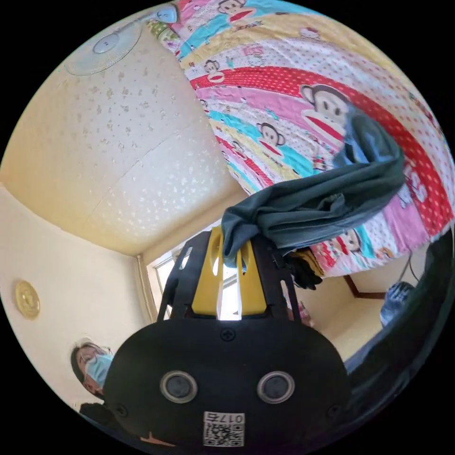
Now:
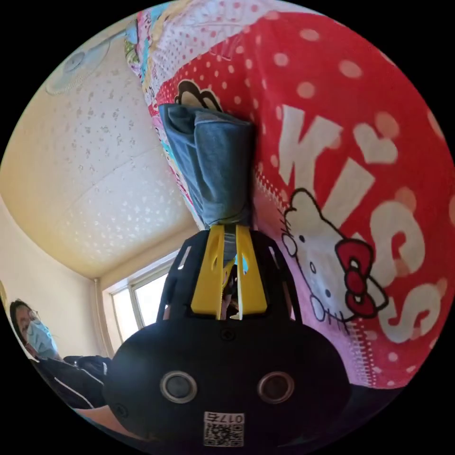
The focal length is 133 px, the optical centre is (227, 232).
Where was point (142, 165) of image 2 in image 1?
[188, 137]
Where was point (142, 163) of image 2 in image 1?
[188, 135]
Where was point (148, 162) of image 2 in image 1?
[194, 134]
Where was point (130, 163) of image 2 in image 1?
[175, 136]
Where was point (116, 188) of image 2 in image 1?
[163, 162]
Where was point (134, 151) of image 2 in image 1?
[179, 124]
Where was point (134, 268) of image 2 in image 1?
[180, 239]
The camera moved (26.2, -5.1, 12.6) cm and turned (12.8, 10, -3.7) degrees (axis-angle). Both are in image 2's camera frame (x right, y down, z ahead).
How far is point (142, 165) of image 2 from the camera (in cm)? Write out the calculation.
Same point in image 1: (188, 137)
Lens distortion: too large to triangulate
Estimated depth ≈ 91.9 cm
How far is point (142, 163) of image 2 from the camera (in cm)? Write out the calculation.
Same point in image 1: (188, 135)
Lens distortion: too large to triangulate
Estimated depth ≈ 90.6 cm
